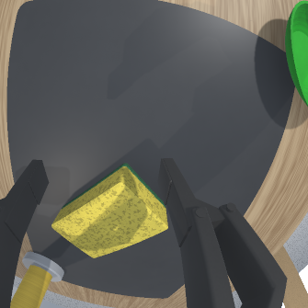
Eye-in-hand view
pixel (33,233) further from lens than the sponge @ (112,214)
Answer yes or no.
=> yes
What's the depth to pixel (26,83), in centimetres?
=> Pixel (26,83) sits about 11.9 centimetres away.
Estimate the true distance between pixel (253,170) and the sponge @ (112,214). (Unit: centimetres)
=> Best guess: 15.4 centimetres.
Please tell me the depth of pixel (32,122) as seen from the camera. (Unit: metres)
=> Pixel (32,122) sits about 0.136 metres away.
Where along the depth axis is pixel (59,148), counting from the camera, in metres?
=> I'd say 0.149 metres.
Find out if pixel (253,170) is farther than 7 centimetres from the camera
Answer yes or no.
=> yes
